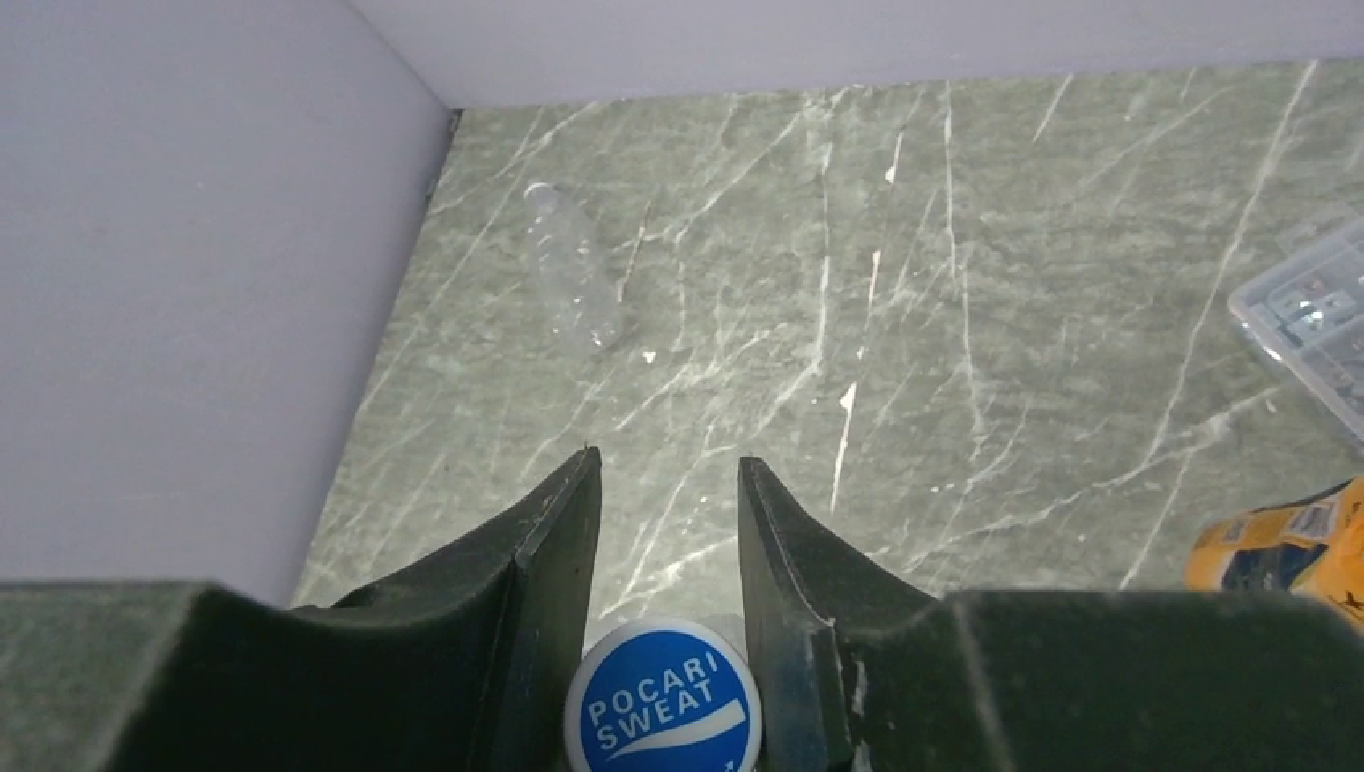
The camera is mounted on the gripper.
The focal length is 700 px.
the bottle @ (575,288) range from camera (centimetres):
66.3
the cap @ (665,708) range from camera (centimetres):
10.1
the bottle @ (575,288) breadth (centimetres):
7.2
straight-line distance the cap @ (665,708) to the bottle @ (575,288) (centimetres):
58.9
